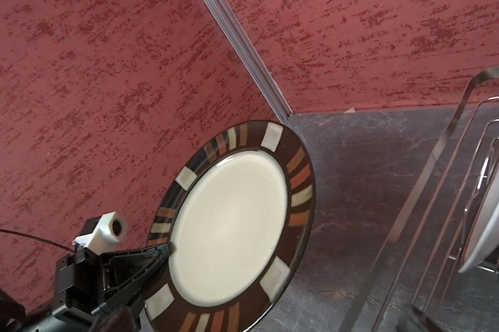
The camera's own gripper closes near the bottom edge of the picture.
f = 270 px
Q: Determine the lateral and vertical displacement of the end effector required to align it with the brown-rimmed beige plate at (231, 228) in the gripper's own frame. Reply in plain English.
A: The sideways and vertical offset from the gripper's axis to the brown-rimmed beige plate at (231, 228) is 3.2cm left and 8.4cm down.
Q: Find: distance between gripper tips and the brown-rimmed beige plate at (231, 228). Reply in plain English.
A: The distance from the fingertips to the brown-rimmed beige plate is 18.6cm.
